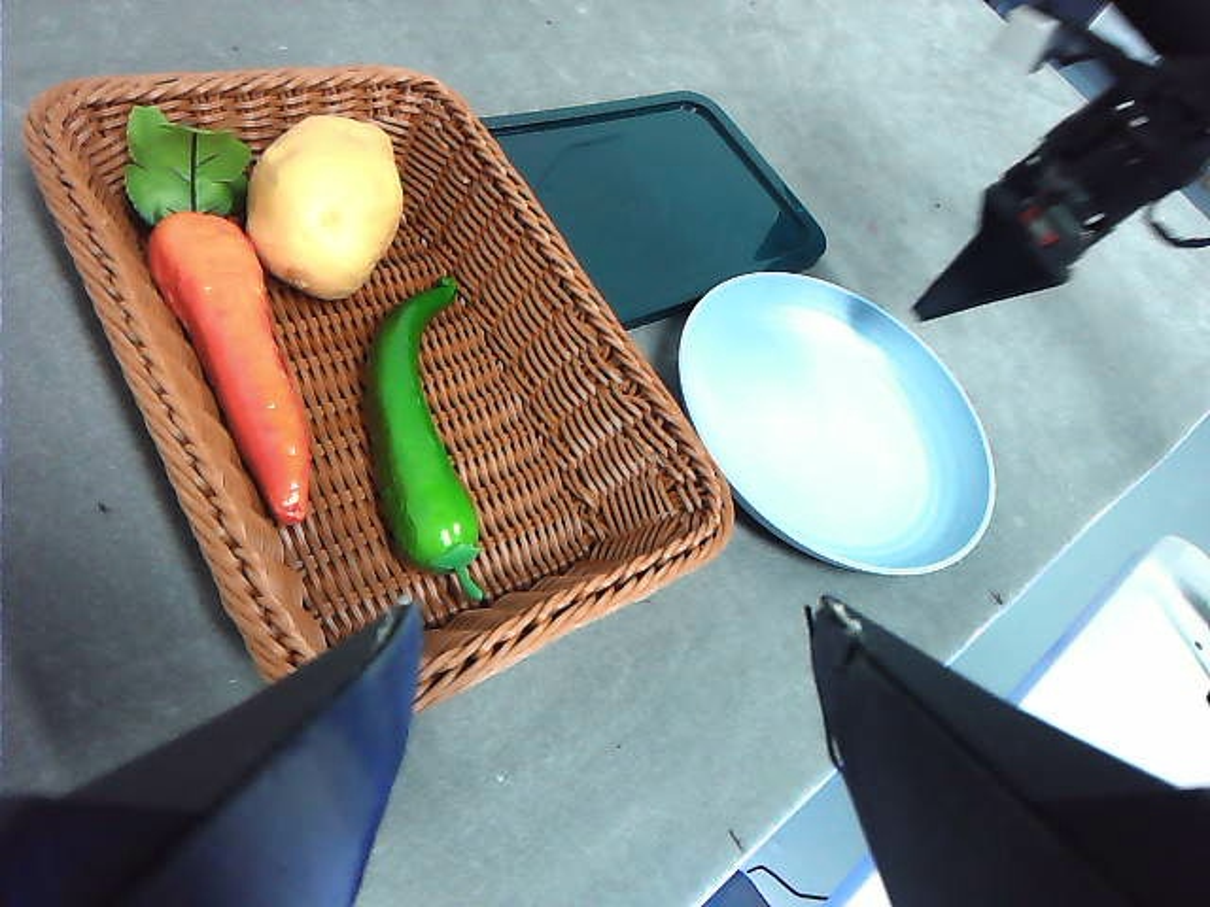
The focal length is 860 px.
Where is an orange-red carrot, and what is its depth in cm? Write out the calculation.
Pixel: (208, 273)
Opposite edges: (178, 212), (309, 474)
Size in the image = sqrt((309 - 178)^2 + (474 - 212)^2) = 293 px
Actual size: about 11.8 cm
Distance = focal length * actual size / size in the image = 860 * 11.8 / 293 = 34.6 cm
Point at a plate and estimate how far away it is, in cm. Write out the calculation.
Pixel: (846, 439)
Opposite edges: (696, 307), (974, 545)
Size in the image = sqrt((974 - 696)^2 + (545 - 307)^2) = 366 px
Actual size: about 19.5 cm
Distance = focal length * actual size / size in the image = 860 * 19.5 / 366 = 45.8 cm
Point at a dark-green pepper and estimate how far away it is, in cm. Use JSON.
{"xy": [430, 514], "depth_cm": 31.9}
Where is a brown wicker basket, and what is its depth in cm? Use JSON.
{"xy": [598, 490], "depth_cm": 38.7}
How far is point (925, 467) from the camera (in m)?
0.51
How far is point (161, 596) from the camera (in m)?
0.31
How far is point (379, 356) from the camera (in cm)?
36.4
